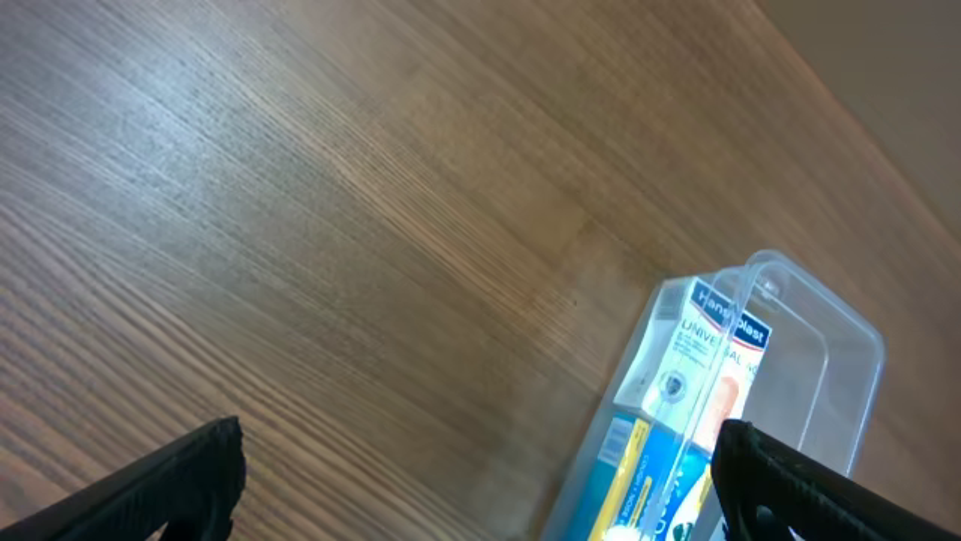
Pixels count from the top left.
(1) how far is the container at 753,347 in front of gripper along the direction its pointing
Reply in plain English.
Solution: For the fingertips to be even with the container at 753,347, the arm must advance 224 mm.
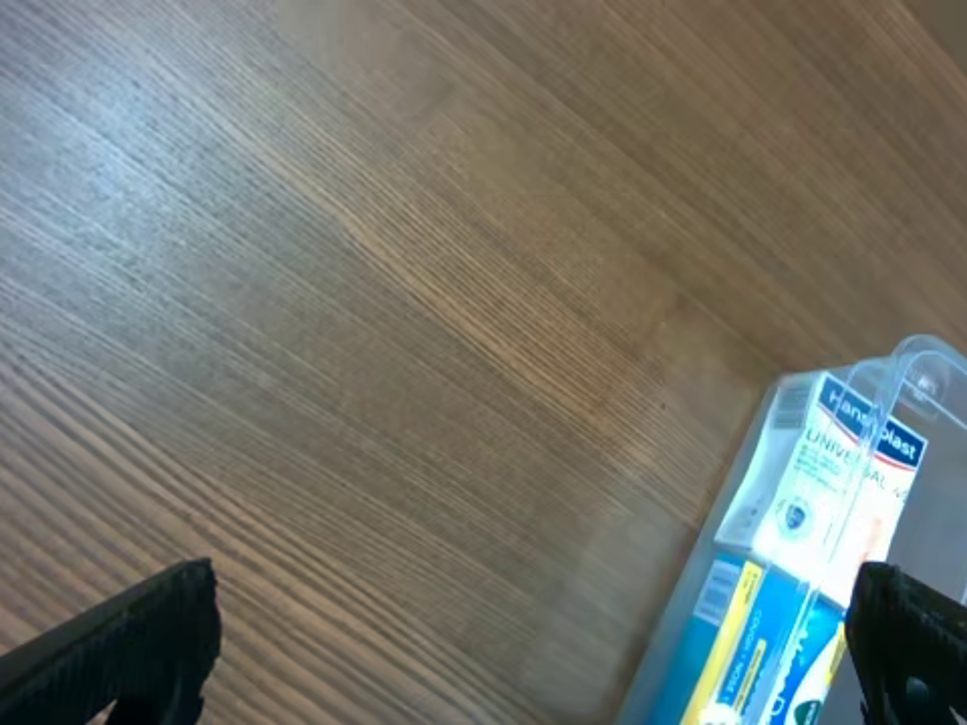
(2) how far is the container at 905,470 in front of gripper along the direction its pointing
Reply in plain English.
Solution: For the fingertips to be even with the container at 905,470, the arm must advance 223 mm.
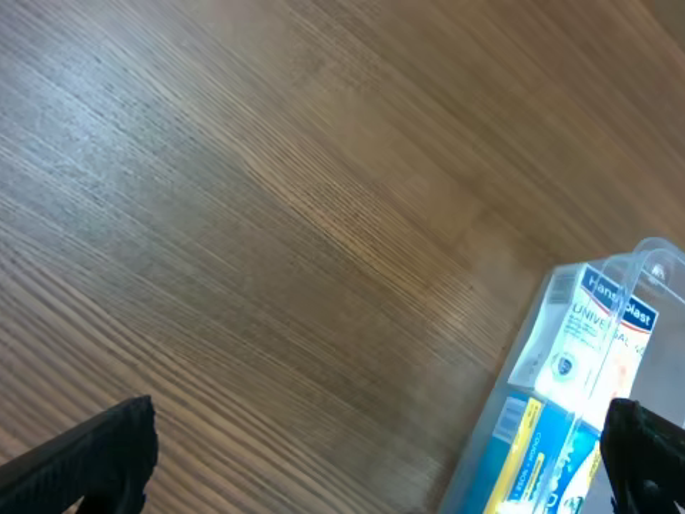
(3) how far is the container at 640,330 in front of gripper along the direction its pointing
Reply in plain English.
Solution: For the fingertips to be even with the container at 640,330, the arm must advance 224 mm.
